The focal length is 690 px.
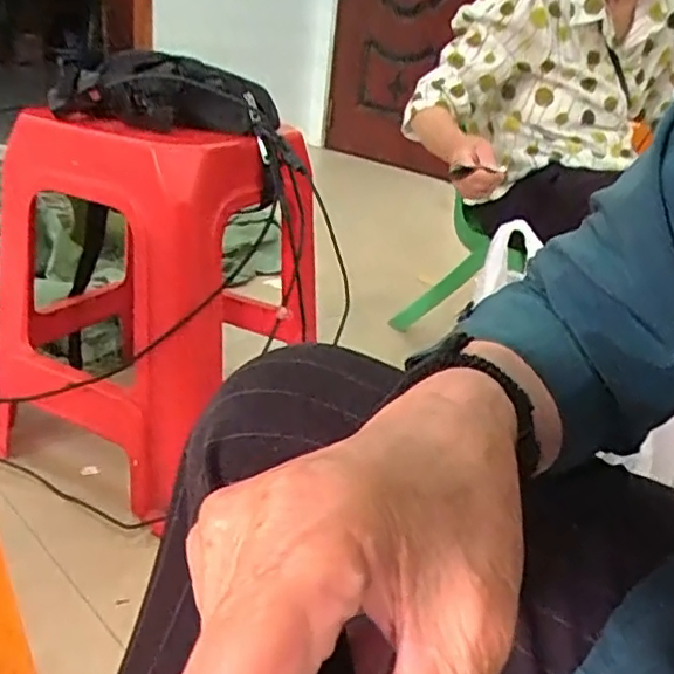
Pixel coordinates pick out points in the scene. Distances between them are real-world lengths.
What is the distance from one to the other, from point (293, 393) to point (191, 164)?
0.486 meters

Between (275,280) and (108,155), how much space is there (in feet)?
2.824

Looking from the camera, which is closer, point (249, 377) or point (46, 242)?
point (249, 377)

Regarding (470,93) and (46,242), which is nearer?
(470,93)

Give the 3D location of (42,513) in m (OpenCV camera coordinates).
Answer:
(-0.392, 0.234, 0.923)

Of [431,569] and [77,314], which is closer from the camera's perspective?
[431,569]

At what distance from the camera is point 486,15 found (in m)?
1.073

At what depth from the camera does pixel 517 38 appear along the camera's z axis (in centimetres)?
108.2

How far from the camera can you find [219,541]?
0.477ft

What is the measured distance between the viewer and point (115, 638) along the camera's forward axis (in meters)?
0.762

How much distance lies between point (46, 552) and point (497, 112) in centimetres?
95.9

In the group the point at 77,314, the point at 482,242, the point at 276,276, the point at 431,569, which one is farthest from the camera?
the point at 276,276

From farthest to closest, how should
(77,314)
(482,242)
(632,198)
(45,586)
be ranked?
(482,242)
(77,314)
(45,586)
(632,198)

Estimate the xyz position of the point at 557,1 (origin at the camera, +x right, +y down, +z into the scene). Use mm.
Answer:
(344, -522, 1080)

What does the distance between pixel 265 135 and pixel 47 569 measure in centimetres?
58.6

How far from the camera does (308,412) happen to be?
338 millimetres

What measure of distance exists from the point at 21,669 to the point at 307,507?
1.839 feet

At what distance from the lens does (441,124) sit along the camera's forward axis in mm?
1128

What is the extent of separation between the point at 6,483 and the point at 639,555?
0.845 m

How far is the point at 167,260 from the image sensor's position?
2.963 feet

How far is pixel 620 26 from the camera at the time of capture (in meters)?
1.132

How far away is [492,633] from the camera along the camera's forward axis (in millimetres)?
145

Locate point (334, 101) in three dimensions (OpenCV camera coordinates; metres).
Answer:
(-0.012, -0.940, 2.766)
